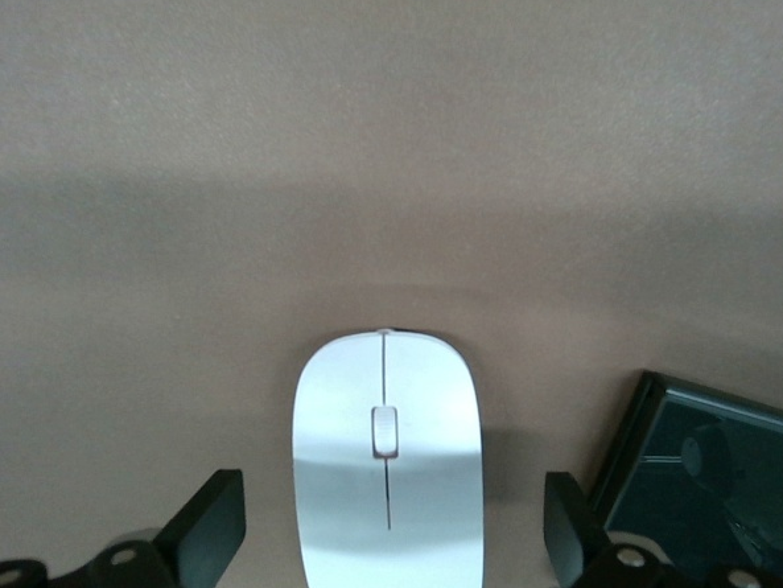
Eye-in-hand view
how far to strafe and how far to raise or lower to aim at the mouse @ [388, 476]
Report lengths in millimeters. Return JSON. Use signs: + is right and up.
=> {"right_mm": -1, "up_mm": 14}
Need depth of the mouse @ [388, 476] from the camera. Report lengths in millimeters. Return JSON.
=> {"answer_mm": 152}
